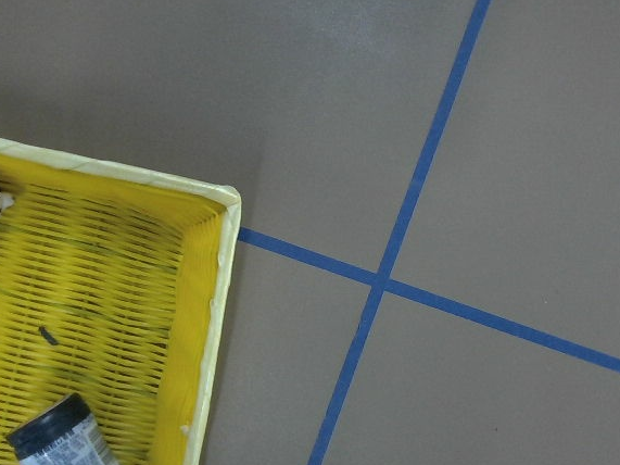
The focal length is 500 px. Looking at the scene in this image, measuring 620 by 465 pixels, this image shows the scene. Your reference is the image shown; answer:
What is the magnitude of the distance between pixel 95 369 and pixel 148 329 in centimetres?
4.7

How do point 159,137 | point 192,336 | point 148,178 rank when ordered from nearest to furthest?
point 148,178
point 192,336
point 159,137

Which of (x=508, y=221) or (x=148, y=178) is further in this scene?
(x=508, y=221)

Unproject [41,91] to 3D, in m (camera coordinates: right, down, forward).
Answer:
(-0.190, -0.099, 0.355)

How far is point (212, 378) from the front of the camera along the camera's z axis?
0.980ft

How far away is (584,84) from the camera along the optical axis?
0.39 meters

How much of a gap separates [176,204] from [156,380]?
0.13 metres

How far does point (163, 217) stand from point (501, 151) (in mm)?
256

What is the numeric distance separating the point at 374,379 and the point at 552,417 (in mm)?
149

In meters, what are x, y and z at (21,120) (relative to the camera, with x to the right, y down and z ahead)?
(-0.204, -0.079, 0.355)

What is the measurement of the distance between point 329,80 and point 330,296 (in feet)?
0.53

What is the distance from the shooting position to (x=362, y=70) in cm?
37.3

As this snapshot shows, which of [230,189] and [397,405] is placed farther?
[397,405]

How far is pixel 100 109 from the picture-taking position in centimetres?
35.9

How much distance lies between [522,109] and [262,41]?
0.20 m

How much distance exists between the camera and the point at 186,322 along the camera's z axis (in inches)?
12.89

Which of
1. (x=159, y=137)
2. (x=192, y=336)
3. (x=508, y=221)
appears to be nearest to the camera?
(x=192, y=336)

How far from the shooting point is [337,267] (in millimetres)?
376

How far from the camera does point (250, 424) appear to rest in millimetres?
374

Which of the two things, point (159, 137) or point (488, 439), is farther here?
point (488, 439)

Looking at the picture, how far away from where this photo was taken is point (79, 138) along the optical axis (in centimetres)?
35.8

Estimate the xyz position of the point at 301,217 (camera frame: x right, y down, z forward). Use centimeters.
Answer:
(-0.6, -1.1, 37.3)

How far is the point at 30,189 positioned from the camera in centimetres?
34.4
